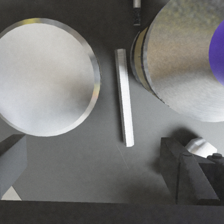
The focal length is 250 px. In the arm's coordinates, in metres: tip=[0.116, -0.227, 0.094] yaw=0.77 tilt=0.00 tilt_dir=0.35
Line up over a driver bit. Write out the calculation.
Driver bit: pixel (124, 97)
Going straight down, the gripper lands at: (96, 131)
Gap right in the image: about 0.024 m
Gap up in the image: about 0.031 m
Image right, in the arm's axes = (cos(yaw), sin(yaw)) = (cos(0.77), sin(0.77)) = (0.718, 0.696)
Image up, in the arm's axes = (-sin(yaw), cos(yaw)) = (-0.696, 0.718)
Move = gap right * image right + gap up * image up = 0.024 * (0.718, 0.696) + 0.031 * (-0.696, 0.718) = (-0.004, 0.039) m
Target = tip + move = (0.116, -0.227) + (-0.004, 0.039) = (0.112, -0.188) m
Distance to move = sqrt((-0.004)^2 + 0.039^2) = 0.039 m
Lined up before the move (within 0.02 m)? 0.039 >= 0.02, so no
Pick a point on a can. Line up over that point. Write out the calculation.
Can: pixel (42, 77)
Going straight down, the gripper lands at: (96, 131)
Gap right in the image: about -0.037 m
Gap up in the image: about 0.048 m
Image right, in the arm's axes = (cos(yaw), sin(yaw)) = (cos(0.77), sin(0.77)) = (0.718, 0.696)
Image up, in the arm's axes = (-sin(yaw), cos(yaw)) = (-0.696, 0.718)
Move = gap right * image right + gap up * image up = -0.037 * (0.718, 0.696) + 0.048 * (-0.696, 0.718) = (-0.060, 0.009) m
Target = tip + move = (0.116, -0.227) + (-0.060, 0.009) = (0.056, -0.218) m
Distance to move = sqrt((-0.060)^2 + 0.009^2) = 0.061 m
Lined up before the move (within 0.02 m)? 0.061 >= 0.02, so no
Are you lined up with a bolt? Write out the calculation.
Bolt: pixel (136, 12)
Going straight down, the gripper lands at: (96, 131)
Gap right in the image: about 0.030 m
Gap up in the image: about 0.096 m
Image right, in the arm's axes = (cos(yaw), sin(yaw)) = (cos(0.77), sin(0.77)) = (0.718, 0.696)
Image up, in the arm's axes = (-sin(yaw), cos(yaw)) = (-0.696, 0.718)
Move = gap right * image right + gap up * image up = 0.030 * (0.718, 0.696) + 0.096 * (-0.696, 0.718) = (-0.045, 0.090) m
Target = tip + move = (0.116, -0.227) + (-0.045, 0.090) = (0.071, -0.137) m
Distance to move = sqrt((-0.045)^2 + 0.090^2) = 0.101 m
Lined up (within 0.02 m)? 0.101 >= 0.02, so no
